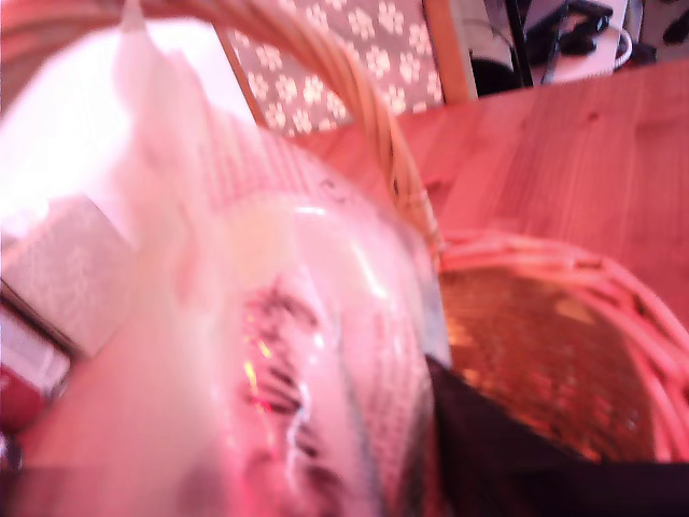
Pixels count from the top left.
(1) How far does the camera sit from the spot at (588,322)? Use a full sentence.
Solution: The distance between the lens and the spot at (588,322) is 16.4 cm.
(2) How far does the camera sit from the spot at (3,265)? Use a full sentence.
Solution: The distance between the lens and the spot at (3,265) is 44.5 cm.
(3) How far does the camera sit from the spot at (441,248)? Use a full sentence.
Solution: The distance between the lens and the spot at (441,248) is 20.8 cm.
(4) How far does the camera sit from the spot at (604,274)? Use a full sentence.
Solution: The distance between the lens and the spot at (604,274) is 16.3 cm.
